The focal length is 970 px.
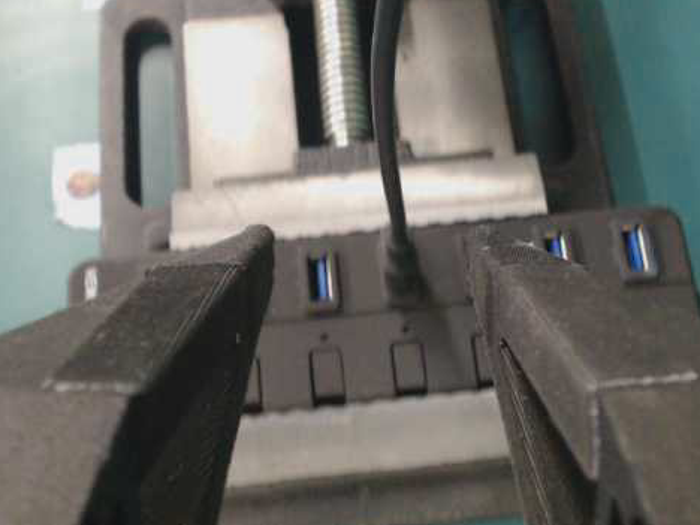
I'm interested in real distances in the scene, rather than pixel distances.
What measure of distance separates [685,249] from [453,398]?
7.3 cm

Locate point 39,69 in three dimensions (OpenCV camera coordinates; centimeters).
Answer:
(-10.7, -6.7, 33.7)

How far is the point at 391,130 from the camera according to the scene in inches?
6.63

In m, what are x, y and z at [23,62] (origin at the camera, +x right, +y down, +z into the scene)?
(-0.113, -0.070, 0.338)

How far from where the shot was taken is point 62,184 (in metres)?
0.322

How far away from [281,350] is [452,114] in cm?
9.6

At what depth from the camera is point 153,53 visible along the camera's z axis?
0.338 metres

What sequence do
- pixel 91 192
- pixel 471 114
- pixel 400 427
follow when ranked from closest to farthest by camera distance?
pixel 400 427, pixel 471 114, pixel 91 192

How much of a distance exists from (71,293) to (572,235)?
131 millimetres

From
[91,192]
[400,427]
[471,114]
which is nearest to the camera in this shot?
[400,427]

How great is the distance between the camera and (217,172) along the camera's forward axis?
0.291 meters

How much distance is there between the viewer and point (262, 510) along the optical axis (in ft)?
0.800

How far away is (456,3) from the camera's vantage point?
0.307 m

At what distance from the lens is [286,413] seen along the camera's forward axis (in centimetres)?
24.1

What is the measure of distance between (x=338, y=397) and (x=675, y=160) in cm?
14.9

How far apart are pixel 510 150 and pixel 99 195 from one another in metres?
0.135

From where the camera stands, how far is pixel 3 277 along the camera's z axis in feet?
1.029

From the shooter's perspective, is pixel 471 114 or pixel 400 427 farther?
pixel 471 114

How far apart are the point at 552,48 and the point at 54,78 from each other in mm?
171

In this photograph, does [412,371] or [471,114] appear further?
[471,114]

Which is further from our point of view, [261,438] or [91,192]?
[91,192]

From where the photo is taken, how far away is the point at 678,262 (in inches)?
9.85

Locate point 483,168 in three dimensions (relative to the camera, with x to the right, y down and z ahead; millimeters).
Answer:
(36, -25, 261)
